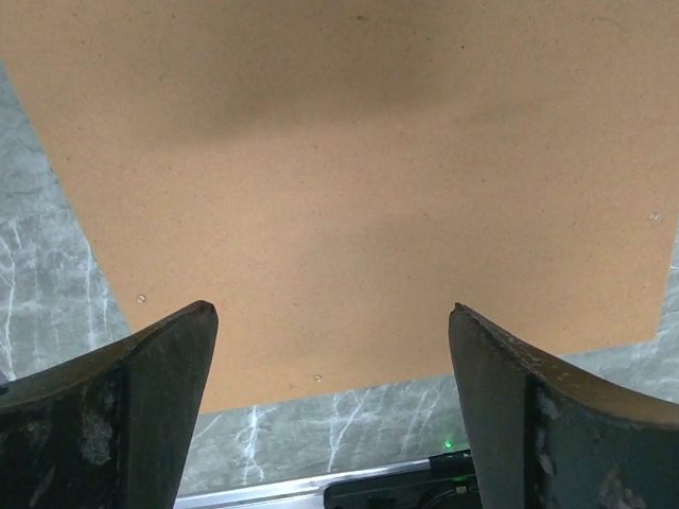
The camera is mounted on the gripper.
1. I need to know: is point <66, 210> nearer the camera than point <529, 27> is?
No
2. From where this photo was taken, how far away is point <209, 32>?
About 7.6 inches
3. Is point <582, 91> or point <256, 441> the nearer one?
Point <582, 91>
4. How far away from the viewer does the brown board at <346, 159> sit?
About 8.6 inches
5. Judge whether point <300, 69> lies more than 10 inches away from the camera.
No
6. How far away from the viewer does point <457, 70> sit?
About 7.9 inches
